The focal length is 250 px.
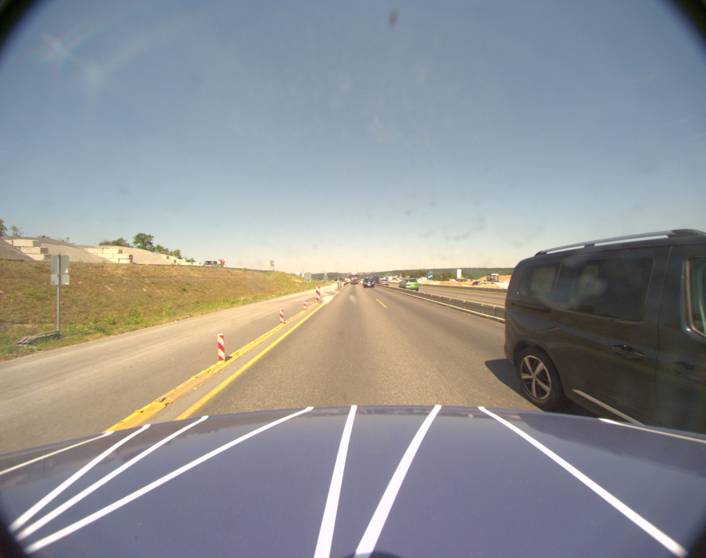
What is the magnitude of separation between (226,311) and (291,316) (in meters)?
6.27

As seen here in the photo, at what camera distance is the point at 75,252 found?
27.0 m

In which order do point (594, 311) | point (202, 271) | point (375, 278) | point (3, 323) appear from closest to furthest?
point (594, 311), point (3, 323), point (202, 271), point (375, 278)

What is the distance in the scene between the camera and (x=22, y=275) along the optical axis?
35.2 feet

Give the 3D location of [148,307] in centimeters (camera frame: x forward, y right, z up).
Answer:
(1394, -1158, -144)

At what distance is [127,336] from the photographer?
9.13 meters

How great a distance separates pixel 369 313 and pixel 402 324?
3.18m

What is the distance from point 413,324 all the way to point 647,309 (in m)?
6.14

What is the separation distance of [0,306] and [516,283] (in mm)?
15805

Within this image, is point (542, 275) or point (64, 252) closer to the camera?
point (542, 275)

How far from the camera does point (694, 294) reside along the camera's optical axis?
2.45m

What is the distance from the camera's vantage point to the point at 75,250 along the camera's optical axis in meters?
27.5

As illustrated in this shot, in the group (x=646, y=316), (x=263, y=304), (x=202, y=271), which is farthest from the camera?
(x=202, y=271)

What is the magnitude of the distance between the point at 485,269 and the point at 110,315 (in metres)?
15.5

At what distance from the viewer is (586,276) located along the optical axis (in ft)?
8.67

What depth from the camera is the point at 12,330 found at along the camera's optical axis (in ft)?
27.3

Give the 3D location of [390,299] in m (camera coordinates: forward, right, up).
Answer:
(19.16, 2.83, -1.37)

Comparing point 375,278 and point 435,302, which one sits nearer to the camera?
point 435,302

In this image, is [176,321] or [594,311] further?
[176,321]

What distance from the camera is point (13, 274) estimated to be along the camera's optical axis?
1055cm

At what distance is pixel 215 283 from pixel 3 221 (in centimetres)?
9064

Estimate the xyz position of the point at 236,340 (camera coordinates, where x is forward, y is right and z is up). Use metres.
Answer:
(7.32, -3.47, -1.72)

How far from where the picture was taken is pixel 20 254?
2208 centimetres
